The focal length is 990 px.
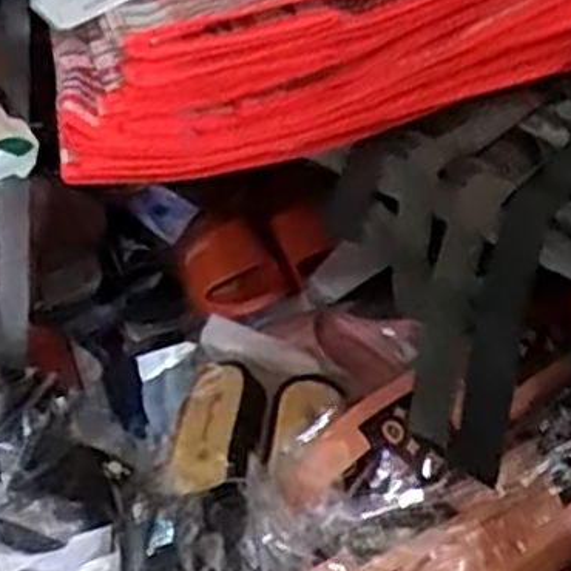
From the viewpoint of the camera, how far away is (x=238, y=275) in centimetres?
112.7

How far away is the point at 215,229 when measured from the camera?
1.167m

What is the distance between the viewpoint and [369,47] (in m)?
0.495

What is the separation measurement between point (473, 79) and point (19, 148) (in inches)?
16.55

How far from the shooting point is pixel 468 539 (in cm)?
63.5

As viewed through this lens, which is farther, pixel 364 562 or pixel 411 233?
pixel 364 562

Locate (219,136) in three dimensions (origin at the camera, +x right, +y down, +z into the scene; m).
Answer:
(-0.034, -0.077, 0.512)

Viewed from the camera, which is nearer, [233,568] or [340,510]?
[340,510]

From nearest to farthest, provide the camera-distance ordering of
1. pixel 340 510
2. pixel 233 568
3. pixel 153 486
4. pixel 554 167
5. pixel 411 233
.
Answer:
pixel 554 167
pixel 411 233
pixel 340 510
pixel 233 568
pixel 153 486

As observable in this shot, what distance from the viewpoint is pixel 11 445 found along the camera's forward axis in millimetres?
785

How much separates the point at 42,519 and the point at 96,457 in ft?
0.276

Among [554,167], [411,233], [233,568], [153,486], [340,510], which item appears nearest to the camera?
[554,167]

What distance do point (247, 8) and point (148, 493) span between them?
0.404m

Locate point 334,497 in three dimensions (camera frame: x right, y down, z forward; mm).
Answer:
(30, 129, 610)

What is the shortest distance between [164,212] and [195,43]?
78.1cm

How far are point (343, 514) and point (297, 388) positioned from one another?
0.189 metres

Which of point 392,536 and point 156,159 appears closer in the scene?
point 156,159

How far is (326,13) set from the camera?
47.4 centimetres

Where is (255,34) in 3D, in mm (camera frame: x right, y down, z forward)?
(-15, -121, 471)

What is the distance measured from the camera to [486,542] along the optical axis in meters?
0.630

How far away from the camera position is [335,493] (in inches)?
24.04

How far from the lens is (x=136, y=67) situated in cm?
46.7

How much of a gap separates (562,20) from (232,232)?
674mm
